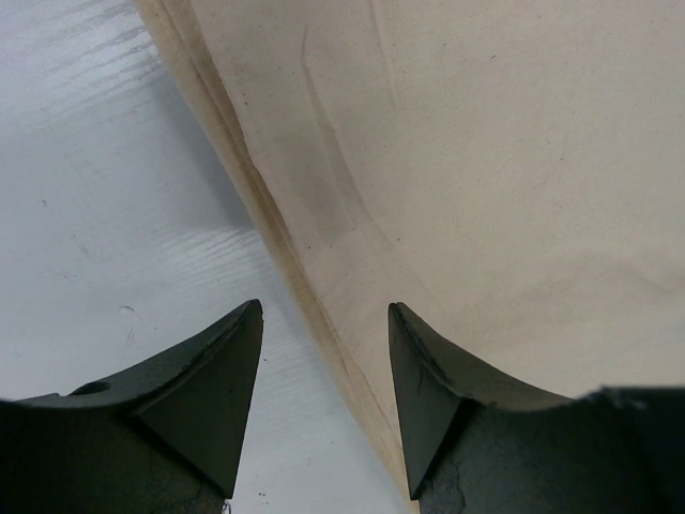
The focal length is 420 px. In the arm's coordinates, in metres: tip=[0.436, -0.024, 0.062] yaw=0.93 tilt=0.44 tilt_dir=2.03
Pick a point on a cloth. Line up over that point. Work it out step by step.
Cloth: at (467, 161)
Going straight down, the gripper lands at: (310, 254)
Gap right in the picture ≈ 0.069 m
Gap up in the picture ≈ 0.038 m
Picture right, in the arm's axes = (cos(yaw), sin(yaw)) = (cos(0.93), sin(0.93)) = (0.598, 0.802)
Picture up, in the arm's axes = (-sin(yaw), cos(yaw)) = (-0.802, 0.598)
Move = gap right × picture right + gap up × picture up = 0.069 × (0.598, 0.802) + 0.038 × (-0.802, 0.598) = (0.011, 0.078) m
New position = tip + move = (0.436, -0.024) + (0.011, 0.078) = (0.447, 0.054) m
Distance to move = √(0.011² + 0.078²) = 0.079 m
Lined up already (within 0.02 m)? 0.079 ≥ 0.02, so no
